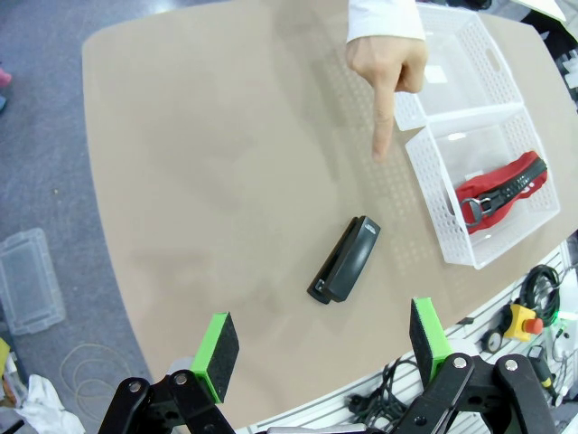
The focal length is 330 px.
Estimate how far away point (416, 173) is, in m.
0.470
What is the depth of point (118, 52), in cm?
38.4
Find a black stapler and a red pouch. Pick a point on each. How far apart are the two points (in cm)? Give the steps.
Black stapler: pixel (334, 282), depth ≈ 36.4 cm
Red pouch: pixel (472, 189), depth ≈ 42.5 cm
Gap across the image ≈ 24.5 cm
Depth gap = 42.5 − 36.4 = 6.1 cm
Total distance = √(gap across the image² + depth gap²) = √(24.5² + 6.1²) = 25.2 cm
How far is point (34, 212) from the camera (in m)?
1.064
